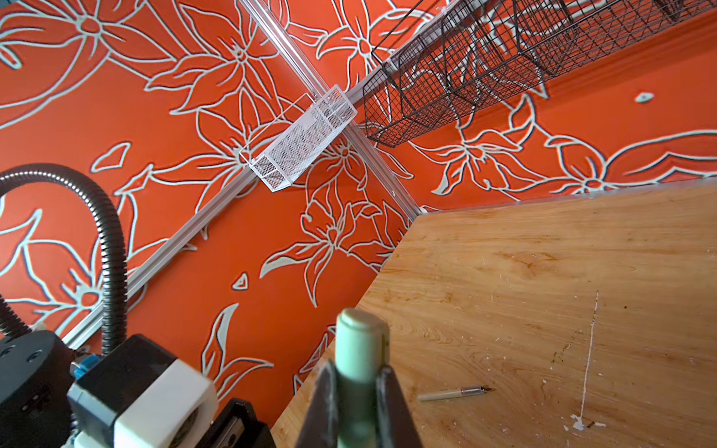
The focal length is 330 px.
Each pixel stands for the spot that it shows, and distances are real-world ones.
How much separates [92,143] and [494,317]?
0.82 m

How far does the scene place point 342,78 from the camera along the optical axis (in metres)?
0.81

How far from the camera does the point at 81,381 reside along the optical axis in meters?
0.13

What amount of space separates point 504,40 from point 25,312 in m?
0.93

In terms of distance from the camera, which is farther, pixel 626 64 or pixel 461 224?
pixel 461 224

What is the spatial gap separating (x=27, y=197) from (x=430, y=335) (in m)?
0.78

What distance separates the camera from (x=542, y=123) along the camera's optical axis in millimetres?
583

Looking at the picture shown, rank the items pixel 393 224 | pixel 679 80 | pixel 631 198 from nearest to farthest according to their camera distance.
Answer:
1. pixel 679 80
2. pixel 631 198
3. pixel 393 224

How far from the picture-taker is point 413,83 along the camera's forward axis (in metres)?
0.68

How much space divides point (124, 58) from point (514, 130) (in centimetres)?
82.0

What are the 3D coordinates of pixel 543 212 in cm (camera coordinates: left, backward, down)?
(-36.5, -64.3, -2.4)

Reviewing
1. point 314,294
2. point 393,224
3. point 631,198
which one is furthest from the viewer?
point 393,224

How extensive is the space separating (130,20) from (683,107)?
1009 mm

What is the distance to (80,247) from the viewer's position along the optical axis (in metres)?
0.63

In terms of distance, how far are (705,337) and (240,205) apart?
2.607 ft

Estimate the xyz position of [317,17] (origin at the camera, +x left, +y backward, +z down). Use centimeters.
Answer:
(9.4, -72.0, -44.5)

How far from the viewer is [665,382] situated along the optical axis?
0.35 metres

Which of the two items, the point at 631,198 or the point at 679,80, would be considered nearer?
the point at 679,80

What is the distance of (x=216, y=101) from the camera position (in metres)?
0.77

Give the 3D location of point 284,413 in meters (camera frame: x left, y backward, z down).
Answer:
(0.169, -0.767, 0.396)

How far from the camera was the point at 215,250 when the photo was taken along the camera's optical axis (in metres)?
0.75

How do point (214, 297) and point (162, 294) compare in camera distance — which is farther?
point (214, 297)

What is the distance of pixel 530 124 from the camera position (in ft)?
1.97
